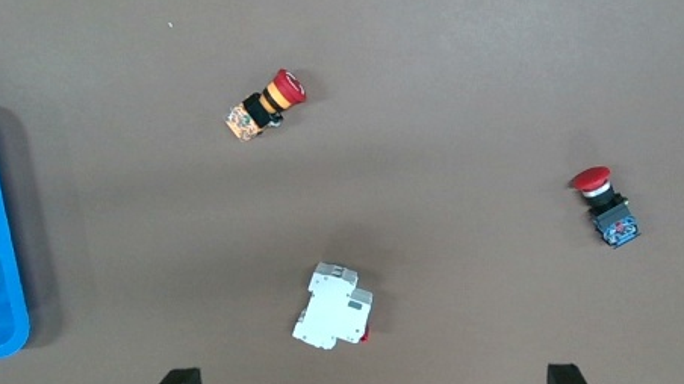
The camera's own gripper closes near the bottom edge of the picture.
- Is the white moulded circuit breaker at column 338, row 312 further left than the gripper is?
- yep
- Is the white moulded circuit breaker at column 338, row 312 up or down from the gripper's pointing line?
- Shift down.
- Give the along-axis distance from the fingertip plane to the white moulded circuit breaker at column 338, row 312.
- The white moulded circuit breaker at column 338, row 312: 0.412 m.
